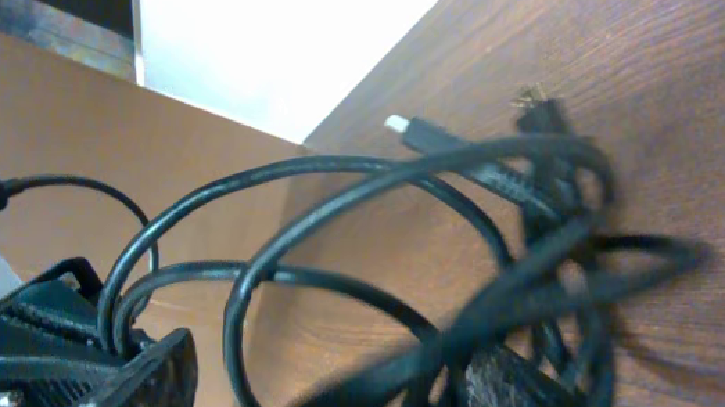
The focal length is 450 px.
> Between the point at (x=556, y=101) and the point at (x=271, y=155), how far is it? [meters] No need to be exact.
0.77
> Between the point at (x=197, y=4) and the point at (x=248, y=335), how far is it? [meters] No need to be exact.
0.65
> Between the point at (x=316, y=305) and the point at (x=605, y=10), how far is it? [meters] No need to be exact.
0.47
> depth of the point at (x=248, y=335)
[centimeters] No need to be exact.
94
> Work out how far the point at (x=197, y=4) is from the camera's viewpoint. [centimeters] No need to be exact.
64
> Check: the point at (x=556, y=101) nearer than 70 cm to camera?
Yes.
